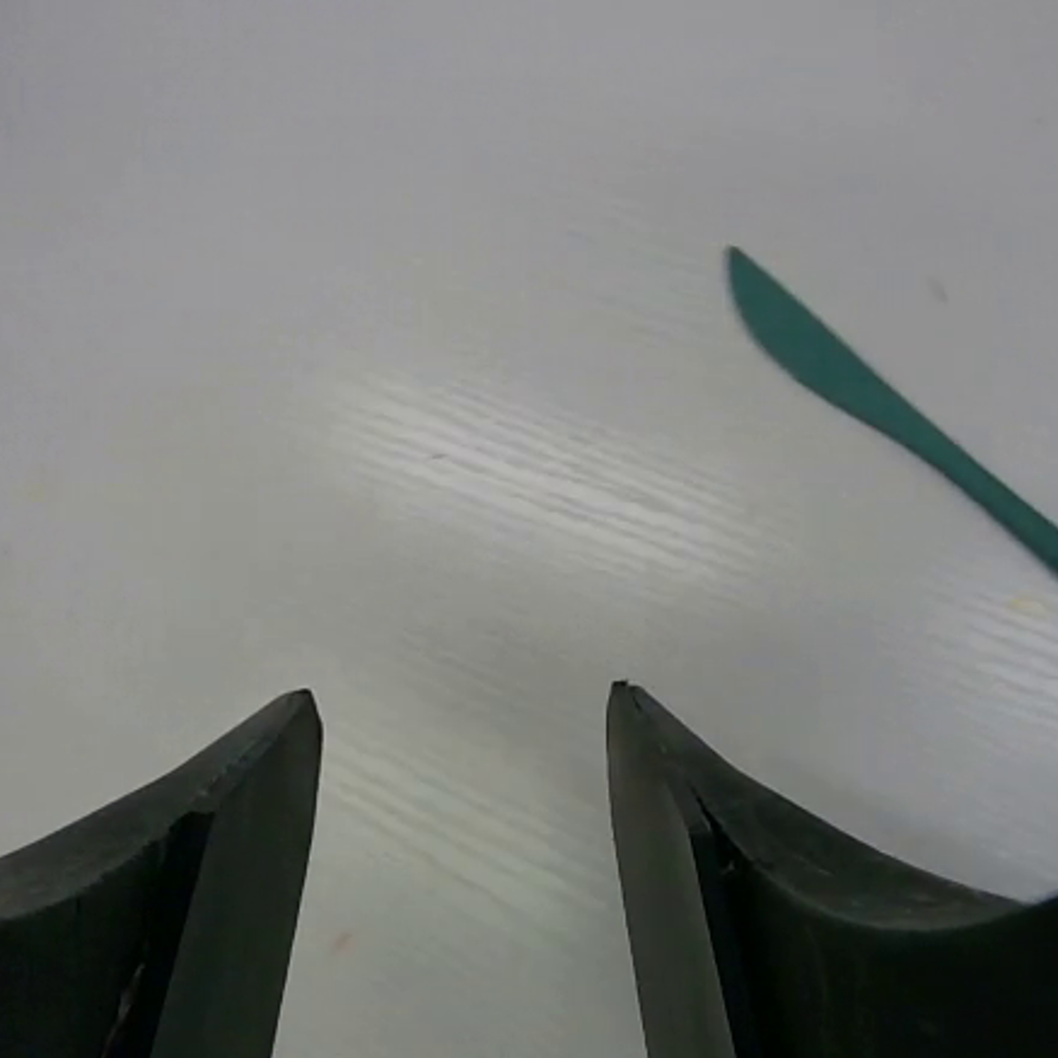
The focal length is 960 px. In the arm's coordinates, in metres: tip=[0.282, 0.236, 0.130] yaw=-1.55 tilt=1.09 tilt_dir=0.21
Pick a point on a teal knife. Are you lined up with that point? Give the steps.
Teal knife: at (974, 472)
Going straight down, the gripper lands at: (615, 729)
Error right in the picture ≈ 0.089 m
Error up in the picture ≈ 0.058 m
Picture right, in the arm's axes = (cos(yaw), sin(yaw)) = (cos(-1.55), sin(-1.55)) = (0.021, -1.000)
Picture up, in the arm's axes = (-sin(yaw), cos(yaw)) = (1.000, 0.021)
Move = error right * picture right + error up * picture up = 0.089 * (0.021, -1.000) + 0.058 * (1.000, 0.021) = (0.060, -0.088) m
Goal = tip + move = (0.282, 0.236) + (0.060, -0.088) = (0.342, 0.148) m
Distance to move = sqrt(0.060^2 + (-0.088)^2) = 0.107 m
Lined up (within 0.02 m)? 0.107 >= 0.02, so no
